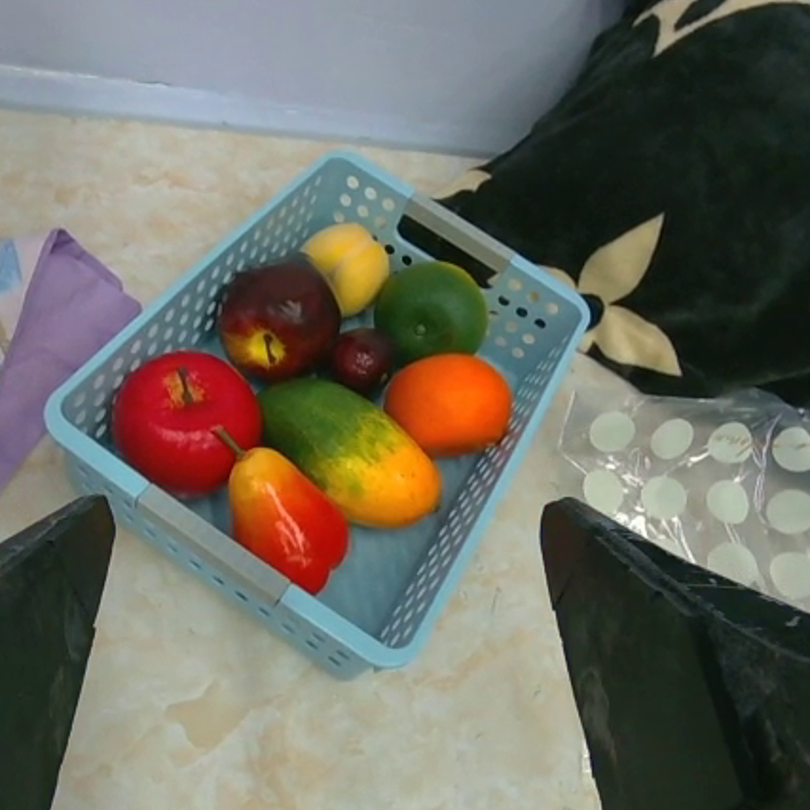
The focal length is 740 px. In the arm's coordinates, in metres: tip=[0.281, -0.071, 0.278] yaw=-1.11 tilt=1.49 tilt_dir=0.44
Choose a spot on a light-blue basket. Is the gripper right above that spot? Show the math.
Light-blue basket: pixel (374, 615)
Going straight down, the gripper lands at: (194, 767)
Offset right in the image: about 0.092 m
Offset up in the image: about 0.085 m
Image right, in the arm's axes = (cos(yaw), sin(yaw)) = (cos(-1.11), sin(-1.11)) = (0.445, -0.896)
Image up, in the arm's axes = (-sin(yaw), cos(yaw)) = (0.896, 0.445)
Move = offset right * image right + offset up * image up = 0.092 * (0.445, -0.896) + 0.085 * (0.896, 0.445) = (0.117, -0.045) m
Target = tip + move = (0.281, -0.071) + (0.117, -0.045) = (0.398, -0.116) m
Distance to move = sqrt(0.117^2 + (-0.045)^2) = 0.125 m
Lined up (within 0.02 m)? 0.125 >= 0.02, so no
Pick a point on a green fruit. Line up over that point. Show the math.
Green fruit: pixel (429, 306)
Going straight down, the gripper lands at: (194, 767)
Offset right in the image: about 0.116 m
Offset up in the image: about 0.273 m
Image right, in the arm's axes = (cos(yaw), sin(yaw)) = (cos(-1.11), sin(-1.11)) = (0.445, -0.896)
Image up, in the arm's axes = (-sin(yaw), cos(yaw)) = (0.896, 0.445)
Move = offset right * image right + offset up * image up = 0.116 * (0.445, -0.896) + 0.273 * (0.896, 0.445) = (0.296, 0.018) m
Target = tip + move = (0.281, -0.071) + (0.296, 0.018) = (0.577, -0.053) m
Distance to move = sqrt(0.296^2 + 0.018^2) = 0.297 m
Lined up before the move (within 0.02 m)? 0.297 >= 0.02, so no
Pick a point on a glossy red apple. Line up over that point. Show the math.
Glossy red apple: pixel (184, 393)
Going straight down, the gripper lands at: (194, 767)
Offset right in the image: about -0.031 m
Offset up in the image: about 0.165 m
Image right, in the arm's axes = (cos(yaw), sin(yaw)) = (cos(-1.11), sin(-1.11)) = (0.445, -0.896)
Image up, in the arm's axes = (-sin(yaw), cos(yaw)) = (0.896, 0.445)
Move = offset right * image right + offset up * image up = -0.031 * (0.445, -0.896) + 0.165 * (0.896, 0.445) = (0.134, 0.101) m
Target = tip + move = (0.281, -0.071) + (0.134, 0.101) = (0.415, 0.030) m
Distance to move = sqrt(0.134^2 + 0.101^2) = 0.168 m
Lined up before the move (within 0.02 m)? 0.168 >= 0.02, so no
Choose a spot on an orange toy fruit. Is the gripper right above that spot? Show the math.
Orange toy fruit: pixel (450, 401)
Going straight down, the gripper lands at: (194, 767)
Offset right in the image: about 0.121 m
Offset up in the image: about 0.191 m
Image right, in the arm's axes = (cos(yaw), sin(yaw)) = (cos(-1.11), sin(-1.11)) = (0.445, -0.896)
Image up, in the arm's axes = (-sin(yaw), cos(yaw)) = (0.896, 0.445)
Move = offset right * image right + offset up * image up = 0.121 * (0.445, -0.896) + 0.191 * (0.896, 0.445) = (0.225, -0.023) m
Target = tip + move = (0.281, -0.071) + (0.225, -0.023) = (0.506, -0.094) m
Distance to move = sqrt(0.225^2 + (-0.023)^2) = 0.226 m
Lined up (within 0.02 m)? 0.226 >= 0.02, so no
